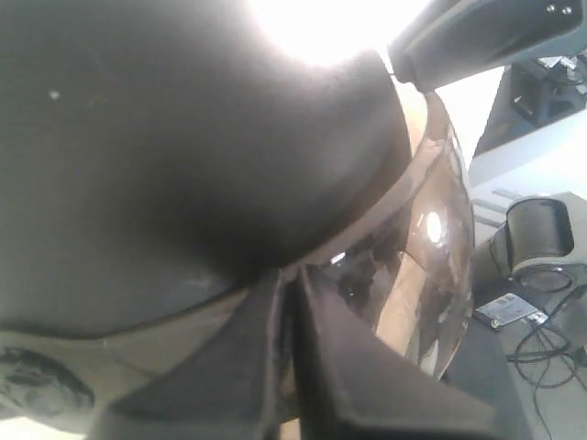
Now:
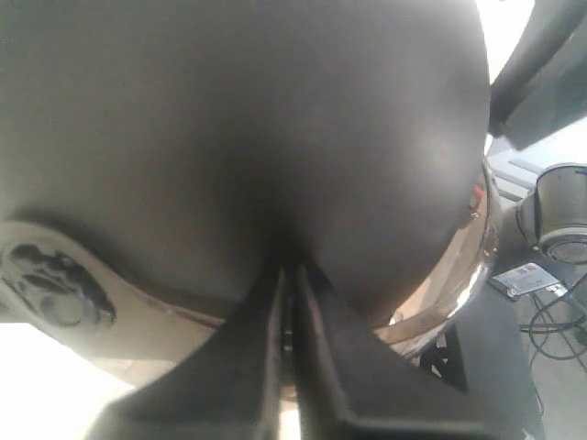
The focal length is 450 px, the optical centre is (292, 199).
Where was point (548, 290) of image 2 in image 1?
[530, 318]
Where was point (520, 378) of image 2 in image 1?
[512, 409]
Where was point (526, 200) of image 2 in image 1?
[498, 232]
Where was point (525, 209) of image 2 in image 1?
[497, 241]
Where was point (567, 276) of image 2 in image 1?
[545, 304]
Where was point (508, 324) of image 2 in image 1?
[495, 356]
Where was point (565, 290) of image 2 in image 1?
[545, 317]
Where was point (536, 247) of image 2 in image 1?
[510, 278]
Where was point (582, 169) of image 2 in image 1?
[547, 201]
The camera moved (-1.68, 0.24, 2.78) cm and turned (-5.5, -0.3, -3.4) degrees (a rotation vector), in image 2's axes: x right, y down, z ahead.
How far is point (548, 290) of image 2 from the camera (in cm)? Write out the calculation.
Same point in image 1: (530, 318)
Lens distortion: small
With the camera's turn undone = (530, 318) rotated by (5.5, 0.3, 3.4) degrees = (522, 287)
Shift in x = 522 - 548 = -26 px
Pixels from centre = 522 - 292 = 230 px
Depth = (focal length × move right - pixels from centre × move ahead) / shift = (450 × (-1.68) - 230 × 2.78) / (-26) = (-756 - 639.4) / (-26) = -1395.4 / (-26) = 53.7 cm
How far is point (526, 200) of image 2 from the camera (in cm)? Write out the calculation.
Same point in image 1: (498, 232)
Lens distortion: small
With the camera's turn undone = (498, 232) rotated by (5.5, 0.3, 3.4) degrees = (499, 201)
Shift in x = 499 - 526 = -27 px
Pixels from centre = 499 - 292 = 207 px
Depth = (focal length × move right - pixels from centre × move ahead) / shift = (450 × (-1.68) - 207 × 2.78) / (-27) = (-756 - 575.46) / (-27) = -1331.46 / (-27) = 49.3 cm
